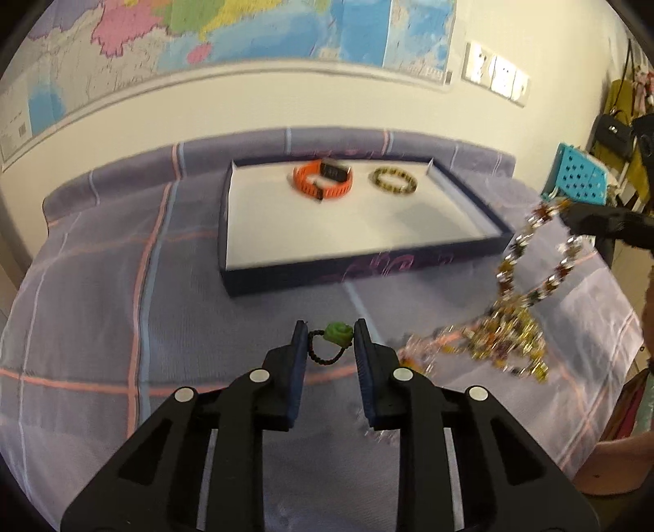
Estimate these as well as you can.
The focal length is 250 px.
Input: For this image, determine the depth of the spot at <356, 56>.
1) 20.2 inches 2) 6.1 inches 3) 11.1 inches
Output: 3) 11.1 inches
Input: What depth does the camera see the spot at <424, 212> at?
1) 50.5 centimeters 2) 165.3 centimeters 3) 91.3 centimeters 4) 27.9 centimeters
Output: 4) 27.9 centimeters
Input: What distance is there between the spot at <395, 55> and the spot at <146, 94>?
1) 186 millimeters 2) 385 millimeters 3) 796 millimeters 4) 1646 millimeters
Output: 2) 385 millimeters
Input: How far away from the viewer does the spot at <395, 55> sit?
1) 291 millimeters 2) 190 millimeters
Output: 1) 291 millimeters
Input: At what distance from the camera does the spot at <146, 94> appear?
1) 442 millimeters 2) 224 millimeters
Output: 2) 224 millimeters
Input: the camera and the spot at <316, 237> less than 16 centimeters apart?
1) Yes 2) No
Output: 2) No
